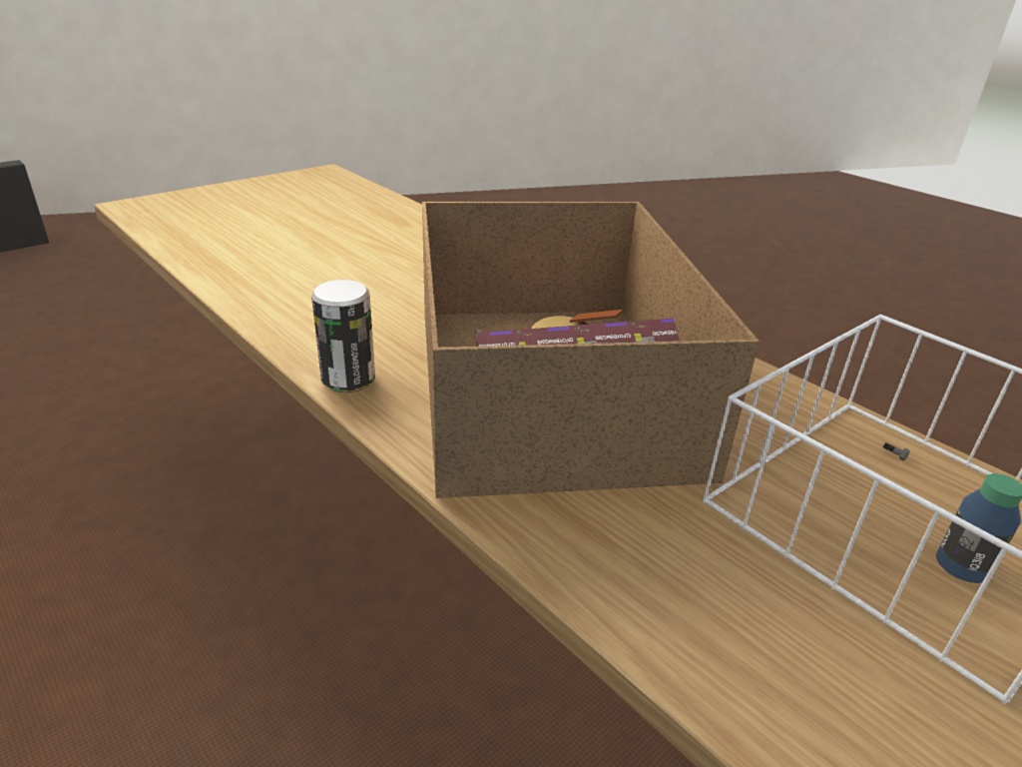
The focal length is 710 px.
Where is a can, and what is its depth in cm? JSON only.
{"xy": [343, 335], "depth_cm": 81.7}
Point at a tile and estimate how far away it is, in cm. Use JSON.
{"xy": [596, 316], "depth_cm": 93.7}
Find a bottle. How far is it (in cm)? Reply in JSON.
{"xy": [987, 515], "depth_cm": 61.4}
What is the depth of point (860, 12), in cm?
434.3
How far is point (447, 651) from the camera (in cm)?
150.7
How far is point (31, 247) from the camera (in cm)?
320.5
